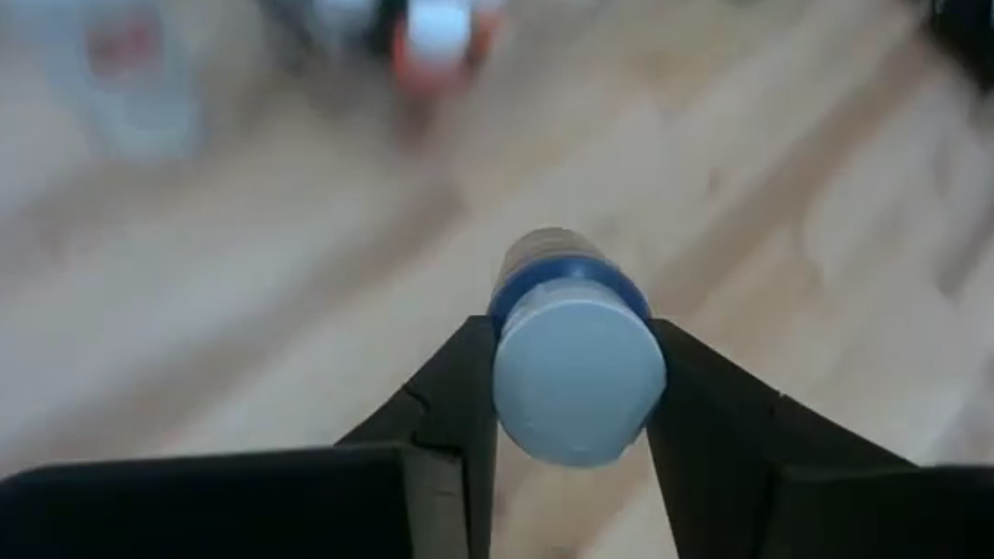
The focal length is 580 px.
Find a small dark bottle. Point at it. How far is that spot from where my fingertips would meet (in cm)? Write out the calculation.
Where the fingertips would meet: pixel (591, 345), depth ≈ 11.0 cm
Small dark bottle: pixel (574, 361), depth ≈ 8.6 cm
Ahead = object depth - fingertip depth = 8.6 - 11.0 = -2.4 cm
Right of the fingertips ≈ -0.5 cm
Down from the fingertips ≈ -0.2 cm
Total distance = √(ahead² + right² + down²) = √((-2.4)² + (-0.5)² + (-0.2)²) = 2.5 cm
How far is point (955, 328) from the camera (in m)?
0.43
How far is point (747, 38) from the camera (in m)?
0.44
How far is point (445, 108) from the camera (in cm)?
34.2
